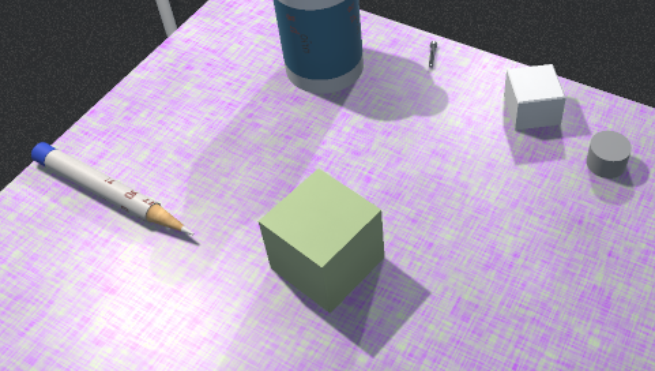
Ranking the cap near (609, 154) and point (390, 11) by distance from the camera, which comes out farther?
point (390, 11)
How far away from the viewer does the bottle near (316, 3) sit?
About 56.2 cm from the camera.
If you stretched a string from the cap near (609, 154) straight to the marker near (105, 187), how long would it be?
approx 35.3 cm
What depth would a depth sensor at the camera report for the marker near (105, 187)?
57.4 cm from the camera.
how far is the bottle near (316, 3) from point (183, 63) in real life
Roughly 15.6 cm.
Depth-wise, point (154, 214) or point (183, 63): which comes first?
Going with point (154, 214).
